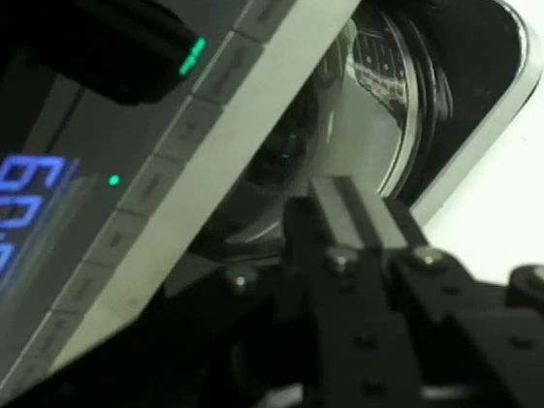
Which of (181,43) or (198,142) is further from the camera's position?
(198,142)

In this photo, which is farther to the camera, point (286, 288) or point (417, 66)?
point (417, 66)

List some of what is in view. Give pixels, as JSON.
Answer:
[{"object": "glass carafe", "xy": [365, 121]}]

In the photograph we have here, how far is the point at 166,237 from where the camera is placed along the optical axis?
0.615 feet

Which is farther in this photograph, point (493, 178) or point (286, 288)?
point (493, 178)

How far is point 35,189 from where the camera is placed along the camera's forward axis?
13.8 centimetres

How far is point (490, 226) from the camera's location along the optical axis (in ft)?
1.213

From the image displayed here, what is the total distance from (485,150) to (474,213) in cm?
3.4

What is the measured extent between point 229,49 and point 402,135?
0.191m

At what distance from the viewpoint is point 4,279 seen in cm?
15.5

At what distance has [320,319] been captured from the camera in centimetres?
10.6

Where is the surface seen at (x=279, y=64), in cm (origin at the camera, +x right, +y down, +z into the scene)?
(0.2, -3.2, 15.9)

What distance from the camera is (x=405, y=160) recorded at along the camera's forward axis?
1.077 feet

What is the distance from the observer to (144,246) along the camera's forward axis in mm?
184

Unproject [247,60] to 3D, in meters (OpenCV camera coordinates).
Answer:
(-0.005, -0.031, 0.150)

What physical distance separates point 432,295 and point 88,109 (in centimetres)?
7.0

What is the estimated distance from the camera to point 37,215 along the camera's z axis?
14.5 centimetres

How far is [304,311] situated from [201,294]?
0.018 metres
